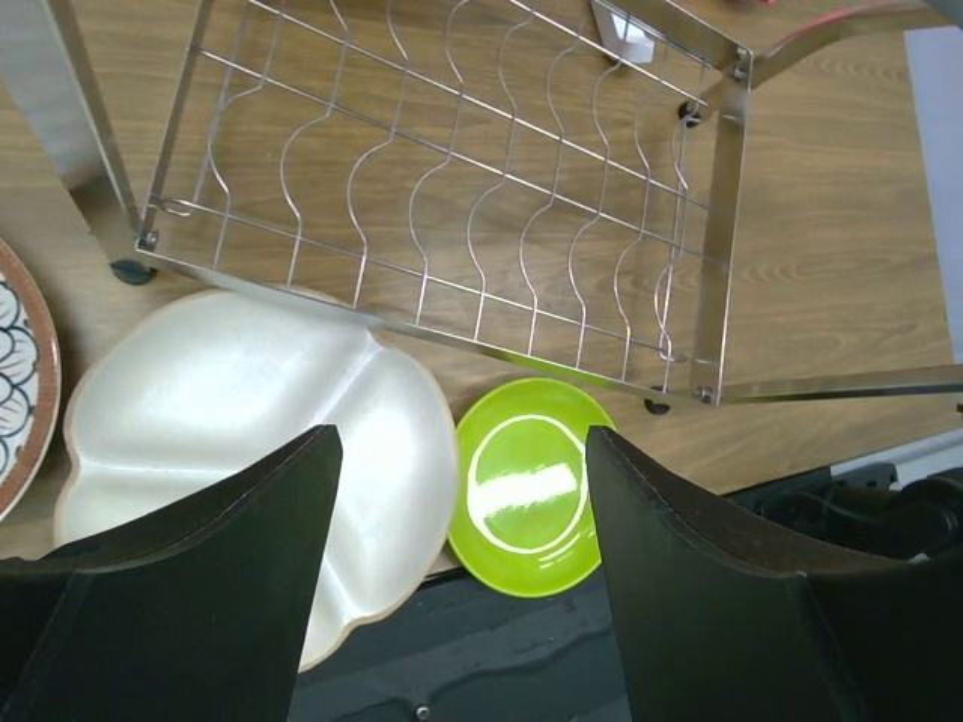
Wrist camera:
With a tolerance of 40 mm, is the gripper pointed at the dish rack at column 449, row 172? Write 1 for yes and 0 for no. 0
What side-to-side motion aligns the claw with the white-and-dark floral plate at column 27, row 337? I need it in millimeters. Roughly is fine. left by 219 mm
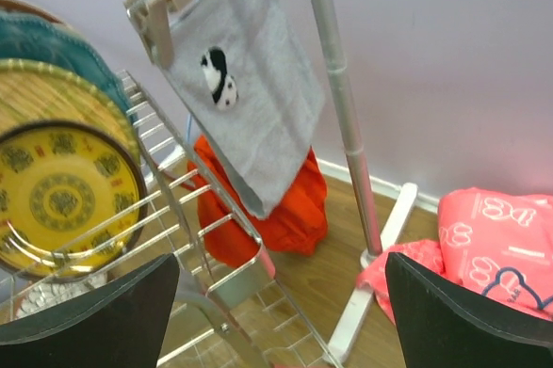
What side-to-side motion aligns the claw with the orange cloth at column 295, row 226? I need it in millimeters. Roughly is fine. right by 9 mm
